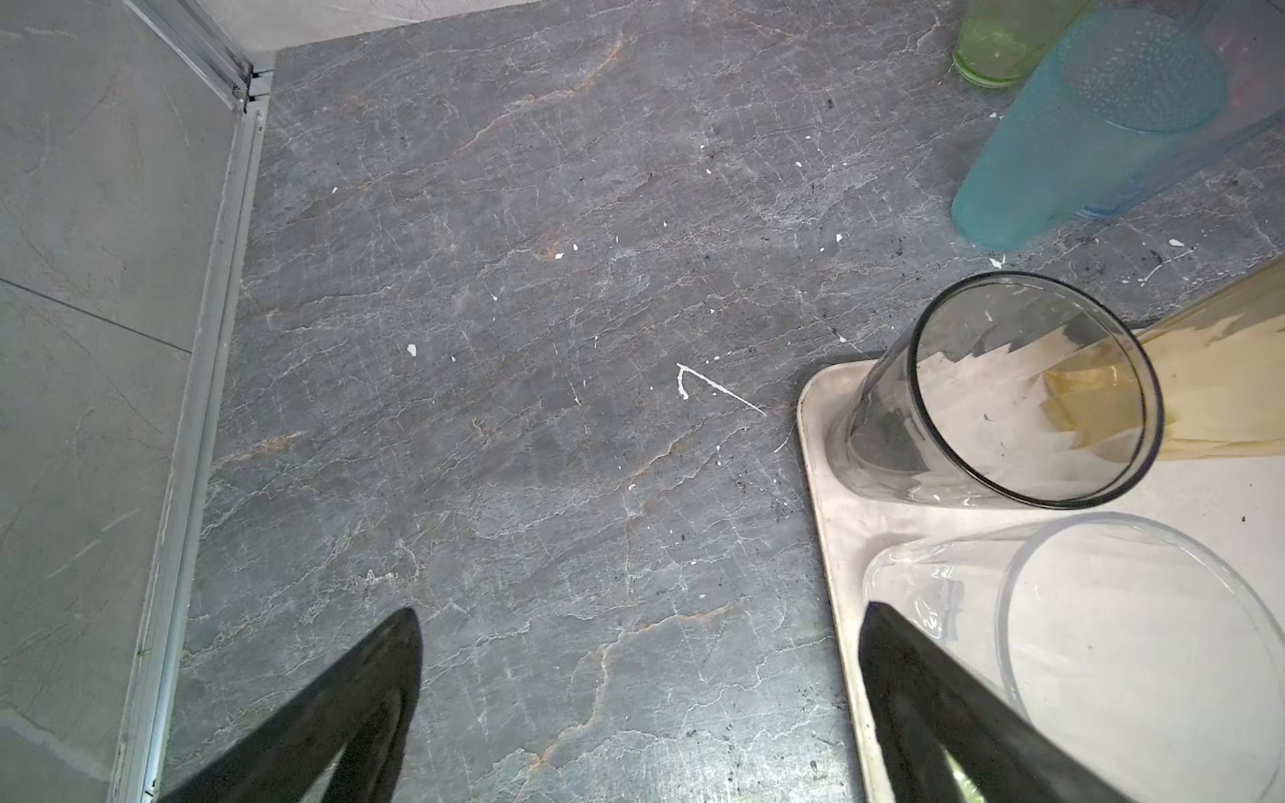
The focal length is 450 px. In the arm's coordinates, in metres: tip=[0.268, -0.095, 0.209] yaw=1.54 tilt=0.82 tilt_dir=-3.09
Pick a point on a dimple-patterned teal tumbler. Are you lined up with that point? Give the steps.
Dimple-patterned teal tumbler: pixel (1126, 87)
Going straight down, the gripper lands at: (664, 586)
Offset right in the image ≈ 0.245 m
Offset up in the image ≈ 0.225 m
Image right, in the arm's axes = (cos(yaw), sin(yaw)) = (cos(1.54), sin(1.54)) = (0.031, 1.000)
Image up, in the arm's axes = (-sin(yaw), cos(yaw)) = (-1.000, 0.031)
Move = offset right * image right + offset up * image up = 0.245 * (0.031, 1.000) + 0.225 * (-1.000, 0.031) = (-0.217, 0.252) m
New position = tip + move = (0.268, -0.095) + (-0.217, 0.252) = (0.051, 0.157) m
Length of the move = sqrt((-0.217)^2 + 0.252^2) = 0.333 m
Lined up (within 0.02 m)? 0.333 >= 0.02, so no
